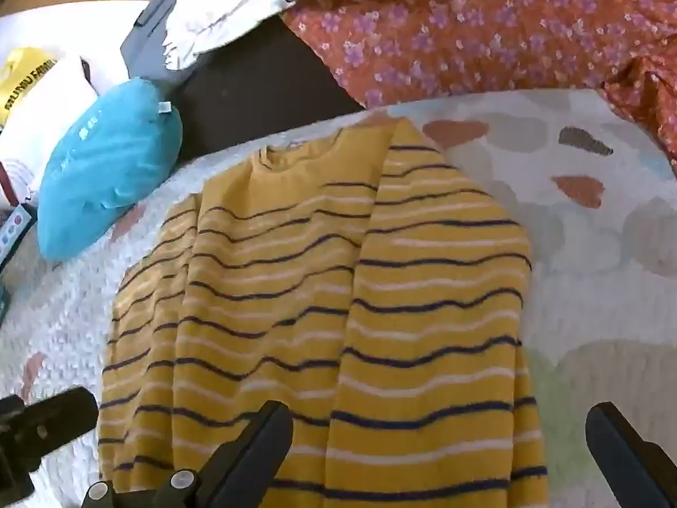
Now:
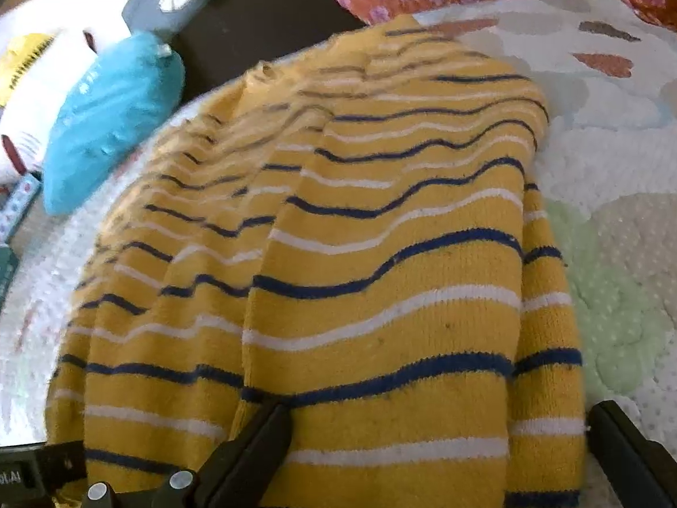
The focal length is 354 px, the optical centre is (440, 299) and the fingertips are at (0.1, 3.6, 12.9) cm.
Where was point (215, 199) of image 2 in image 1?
[257, 316]
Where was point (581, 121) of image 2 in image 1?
[557, 267]
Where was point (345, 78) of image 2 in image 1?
[358, 196]
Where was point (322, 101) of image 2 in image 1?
[341, 224]
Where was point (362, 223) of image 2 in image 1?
[404, 373]
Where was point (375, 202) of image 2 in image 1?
[409, 354]
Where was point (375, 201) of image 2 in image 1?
[409, 353]
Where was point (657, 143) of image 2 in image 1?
[614, 289]
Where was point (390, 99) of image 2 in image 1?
[405, 244]
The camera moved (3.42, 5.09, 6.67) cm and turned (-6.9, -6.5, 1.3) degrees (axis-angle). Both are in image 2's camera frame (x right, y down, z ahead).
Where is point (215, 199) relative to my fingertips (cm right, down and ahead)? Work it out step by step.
In image 1: (257, 316)
Lens distortion: too large to triangulate
Depth ≈ 18.3 cm
Right of the camera ≈ -14.1 cm
Down from the camera ≈ -6.3 cm
Offset = (right, down, depth) - fingertips = (-14.1, -6.3, 18.3) - (0.1, 3.6, 12.9) = (-14.2, -9.9, 5.4) cm
If I closed now, would that point be between the fingertips? no
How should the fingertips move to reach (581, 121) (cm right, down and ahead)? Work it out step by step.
In image 1: (557, 267)
Lens distortion: too large to triangulate
Depth ≈ 18.7 cm
Right of the camera ≈ 8.7 cm
Down from the camera ≈ -11.0 cm
Offset = (right, down, depth) - fingertips = (8.7, -11.0, 18.7) - (0.1, 3.6, 12.9) = (8.6, -14.6, 5.8) cm
If I closed now, would that point be between the fingertips? no
